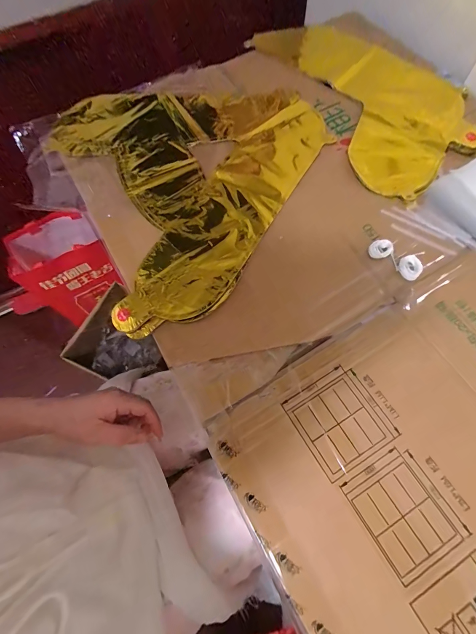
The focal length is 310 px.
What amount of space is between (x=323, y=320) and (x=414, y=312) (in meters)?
0.099

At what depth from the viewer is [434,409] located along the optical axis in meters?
0.297

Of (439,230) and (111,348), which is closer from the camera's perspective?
(439,230)

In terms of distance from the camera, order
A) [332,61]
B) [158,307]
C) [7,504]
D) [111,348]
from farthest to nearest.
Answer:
[111,348], [332,61], [158,307], [7,504]

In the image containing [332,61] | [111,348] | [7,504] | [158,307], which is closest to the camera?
[7,504]

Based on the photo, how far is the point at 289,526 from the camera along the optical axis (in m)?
0.271

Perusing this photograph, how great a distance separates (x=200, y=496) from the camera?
40.0 centimetres

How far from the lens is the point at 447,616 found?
243 mm

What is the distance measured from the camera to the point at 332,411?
11.90 inches

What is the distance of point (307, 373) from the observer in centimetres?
31.7

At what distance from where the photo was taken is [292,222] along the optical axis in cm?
38.2

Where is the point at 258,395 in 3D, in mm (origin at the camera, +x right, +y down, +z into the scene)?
(21, 80, 314)

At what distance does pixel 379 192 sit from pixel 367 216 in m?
0.044

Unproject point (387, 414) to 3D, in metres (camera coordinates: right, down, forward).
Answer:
(0.144, 0.094, 0.298)

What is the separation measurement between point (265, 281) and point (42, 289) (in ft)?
2.663

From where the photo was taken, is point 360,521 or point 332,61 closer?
point 360,521

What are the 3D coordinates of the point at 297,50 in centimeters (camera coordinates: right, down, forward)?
(11.4, -51.3, 59.4)

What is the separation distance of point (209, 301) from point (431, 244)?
273mm

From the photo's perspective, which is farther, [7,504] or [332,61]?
[332,61]

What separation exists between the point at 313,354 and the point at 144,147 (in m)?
0.370

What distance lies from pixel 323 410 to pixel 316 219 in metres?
0.228

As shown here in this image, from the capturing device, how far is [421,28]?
55.8cm

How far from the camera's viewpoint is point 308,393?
309 millimetres
